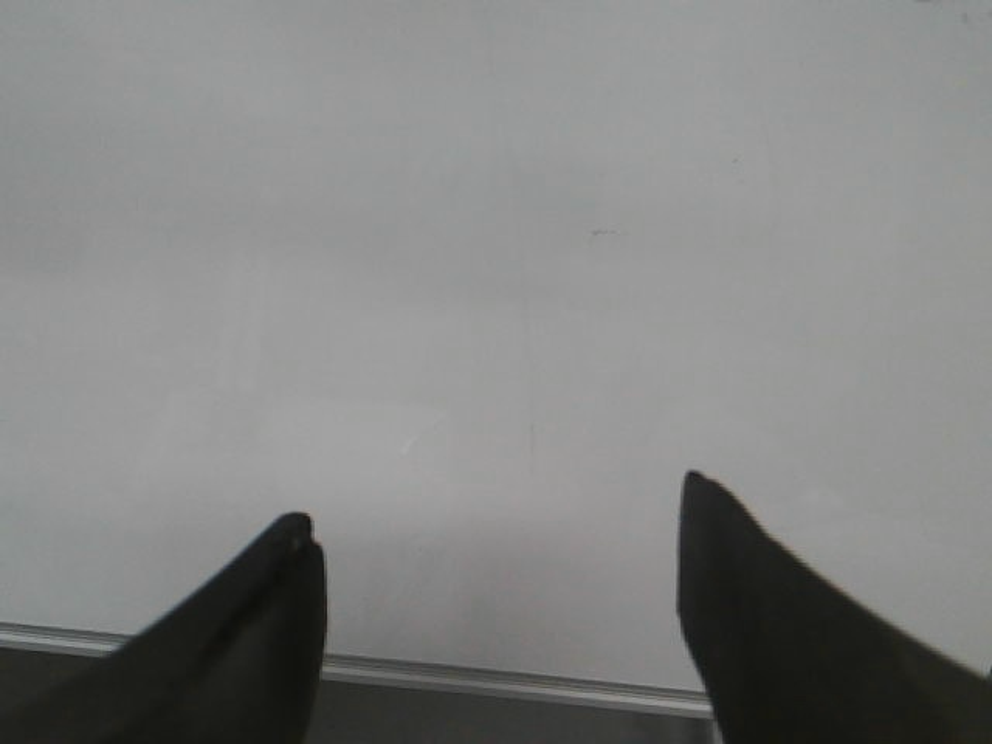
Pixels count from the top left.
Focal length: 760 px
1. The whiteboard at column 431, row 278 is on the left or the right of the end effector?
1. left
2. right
1
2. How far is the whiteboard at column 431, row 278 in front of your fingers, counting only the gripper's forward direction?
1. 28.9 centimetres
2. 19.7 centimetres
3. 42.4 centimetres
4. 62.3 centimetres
2
